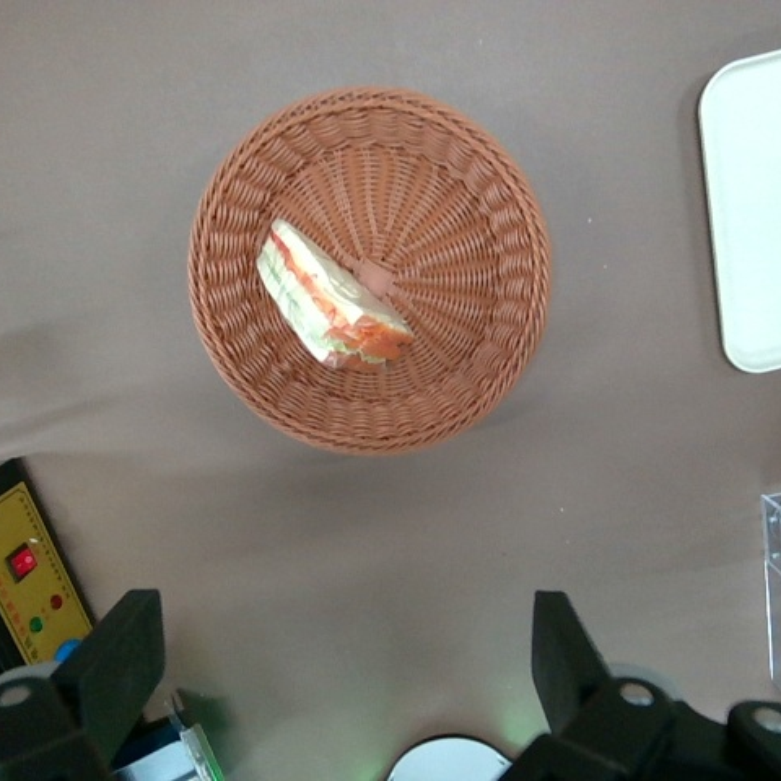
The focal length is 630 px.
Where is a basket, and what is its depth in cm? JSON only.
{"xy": [383, 174], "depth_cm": 52.8}
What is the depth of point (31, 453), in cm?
61.0
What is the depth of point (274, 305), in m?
0.56
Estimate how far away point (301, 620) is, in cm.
66.0
